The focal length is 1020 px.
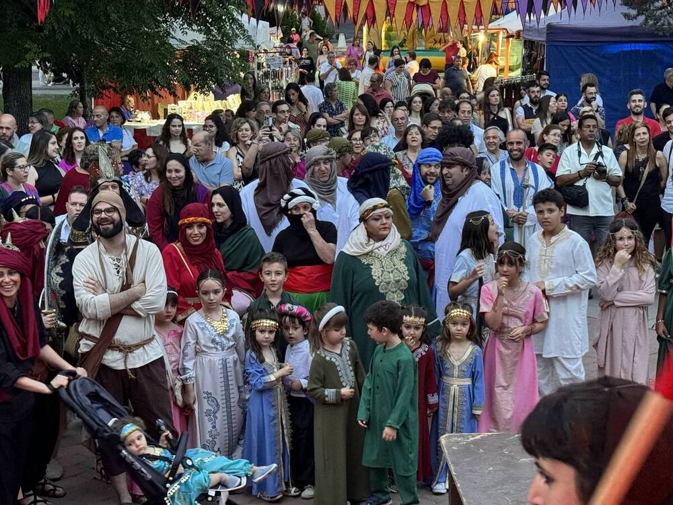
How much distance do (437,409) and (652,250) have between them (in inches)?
227

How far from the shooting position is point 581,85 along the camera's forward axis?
48.0ft

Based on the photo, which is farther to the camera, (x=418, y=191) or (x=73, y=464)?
(x=418, y=191)

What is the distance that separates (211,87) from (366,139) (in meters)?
4.55

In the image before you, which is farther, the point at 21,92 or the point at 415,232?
the point at 21,92

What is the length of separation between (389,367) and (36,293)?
2.12 m

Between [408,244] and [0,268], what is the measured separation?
2.47 meters

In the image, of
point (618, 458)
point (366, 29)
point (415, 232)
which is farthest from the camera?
point (366, 29)

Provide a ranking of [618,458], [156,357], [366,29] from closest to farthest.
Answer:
[618,458], [156,357], [366,29]

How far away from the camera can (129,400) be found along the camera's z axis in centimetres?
580

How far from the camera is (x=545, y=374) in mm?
6539

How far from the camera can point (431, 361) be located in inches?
233

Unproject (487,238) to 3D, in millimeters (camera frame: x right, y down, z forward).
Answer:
(959, -88, 6492)

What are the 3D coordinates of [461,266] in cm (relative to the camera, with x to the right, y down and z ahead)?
(79, 9, 645)

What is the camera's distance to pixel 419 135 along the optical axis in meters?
9.45

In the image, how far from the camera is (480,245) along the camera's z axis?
6.49 m

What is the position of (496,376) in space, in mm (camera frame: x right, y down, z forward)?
(962, 743, 6152)

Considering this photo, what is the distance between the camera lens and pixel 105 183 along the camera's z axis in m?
6.98

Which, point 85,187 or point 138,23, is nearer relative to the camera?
point 85,187

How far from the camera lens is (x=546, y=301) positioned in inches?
250

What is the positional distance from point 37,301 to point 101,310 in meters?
0.40

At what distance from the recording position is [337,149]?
8.87m

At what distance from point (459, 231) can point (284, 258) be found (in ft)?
4.27
